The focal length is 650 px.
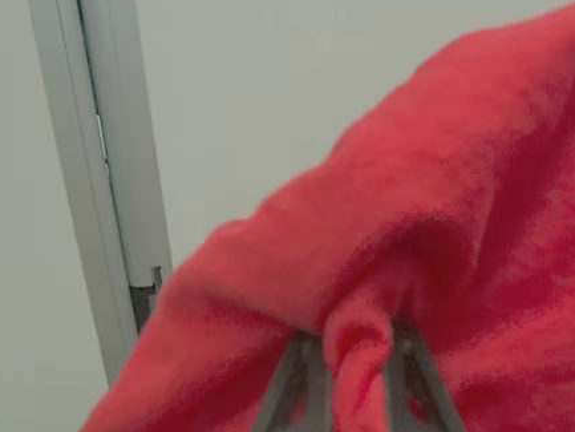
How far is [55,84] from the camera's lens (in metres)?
0.482

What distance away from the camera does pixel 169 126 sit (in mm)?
522

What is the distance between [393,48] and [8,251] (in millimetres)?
356

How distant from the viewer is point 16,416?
1.669 ft

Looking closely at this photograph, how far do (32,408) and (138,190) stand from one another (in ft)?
0.615

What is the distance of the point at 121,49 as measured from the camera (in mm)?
498

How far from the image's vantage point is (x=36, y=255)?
0.495m

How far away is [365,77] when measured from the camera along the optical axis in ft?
1.917

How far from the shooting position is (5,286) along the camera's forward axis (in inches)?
19.27

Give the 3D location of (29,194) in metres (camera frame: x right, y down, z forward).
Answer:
(-0.179, -0.013, 0.486)

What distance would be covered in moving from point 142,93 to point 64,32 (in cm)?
6.4

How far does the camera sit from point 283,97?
557 mm

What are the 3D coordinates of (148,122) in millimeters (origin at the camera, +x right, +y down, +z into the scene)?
(-102, -67, 515)

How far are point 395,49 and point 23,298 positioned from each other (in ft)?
1.208

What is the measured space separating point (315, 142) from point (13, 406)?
31.9cm

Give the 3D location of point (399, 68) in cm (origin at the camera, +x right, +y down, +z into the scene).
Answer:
(10.2, -13.2, 59.8)

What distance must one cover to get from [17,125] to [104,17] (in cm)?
9.6

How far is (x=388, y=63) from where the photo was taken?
0.592m
